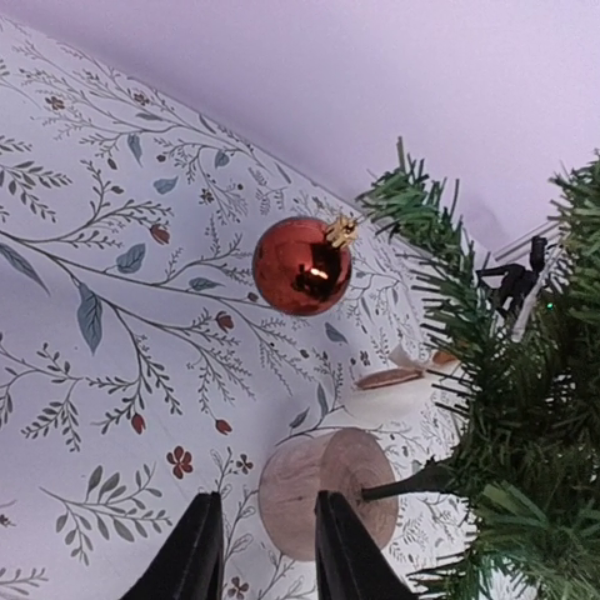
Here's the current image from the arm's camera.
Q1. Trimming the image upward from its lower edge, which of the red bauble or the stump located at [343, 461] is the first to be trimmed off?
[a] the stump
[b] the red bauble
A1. a

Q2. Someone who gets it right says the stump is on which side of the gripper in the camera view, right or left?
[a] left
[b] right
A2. b

